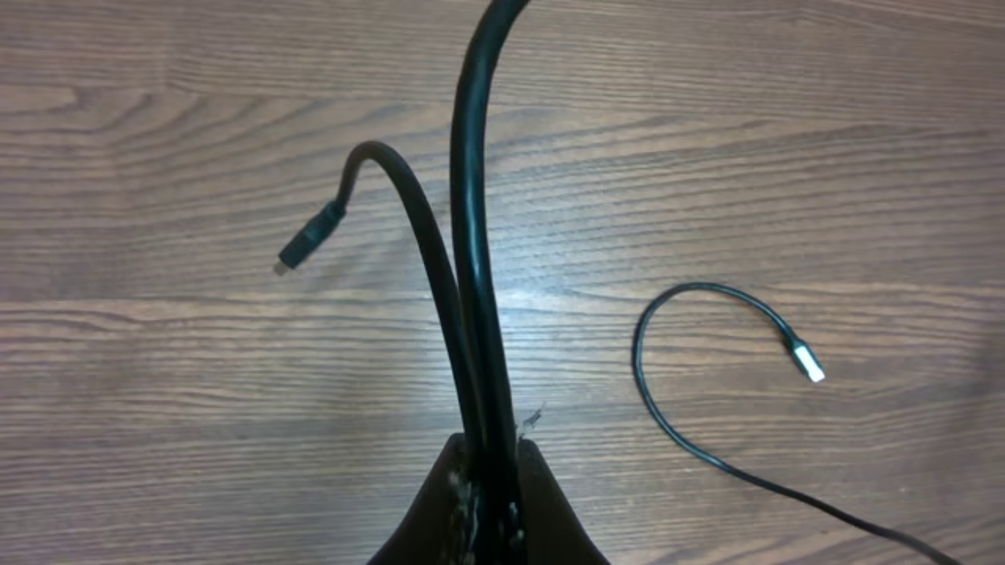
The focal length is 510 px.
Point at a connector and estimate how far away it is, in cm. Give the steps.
Pixel: (322, 225)
Edge pixels: (275, 272), (342, 205)
Size in pixels = √((342 - 275)² + (272 - 205)²) = 95 px
True size ≈ 5.5 cm
Distance from the camera = focal length × true size / size in pixels = 510 × 5.5 / 95 = 29.5 cm
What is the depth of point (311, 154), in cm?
30.9
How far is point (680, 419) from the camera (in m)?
0.323
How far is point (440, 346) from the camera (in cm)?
30.5
